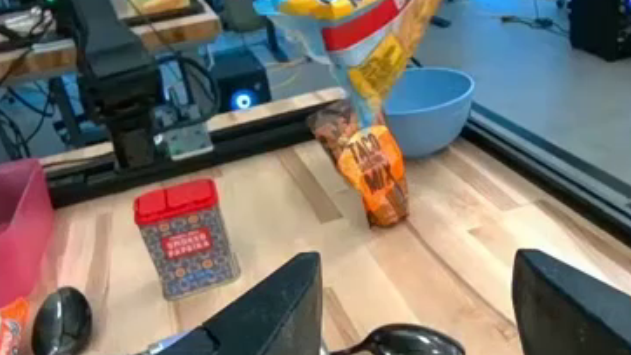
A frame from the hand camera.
If the image were rotated by two quarter turns, would the small red spice tin near column 178, row 218 sit on the left or right? -> right
Say someone nudges the small red spice tin near column 178, row 218 straight away from the middle of the picture. Would it slide left or right? -> left
